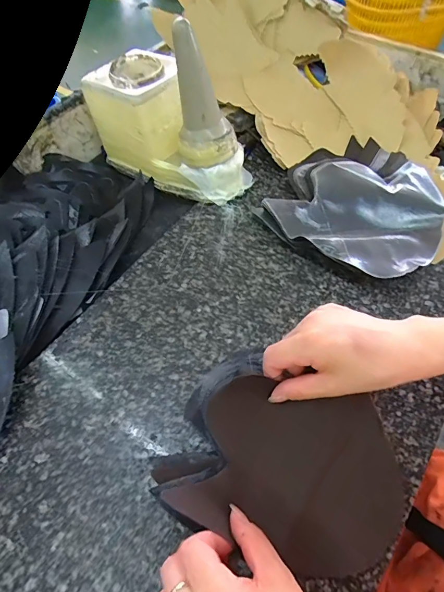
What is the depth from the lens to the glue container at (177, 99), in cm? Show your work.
Edges: (174, 19), (247, 190)
True span parallel to the image plane ≈ 22.7 cm
Apparent span = √((247 - 174)² + (190 - 19)²) = 186 px
Focal length ≈ 370 px
Depth = focal length × true span / apparent span = 370 × 22.7 / 186 = 45.2 cm
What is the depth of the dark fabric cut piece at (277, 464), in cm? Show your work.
Edges: (185, 416), (403, 517)
True span parallel to the image plane ≈ 19.4 cm
Apparent span = √((403 - 185)² + (517 - 416)²) = 240 px
Depth = focal length × true span / apparent span = 370 × 19.4 / 240 = 29.9 cm
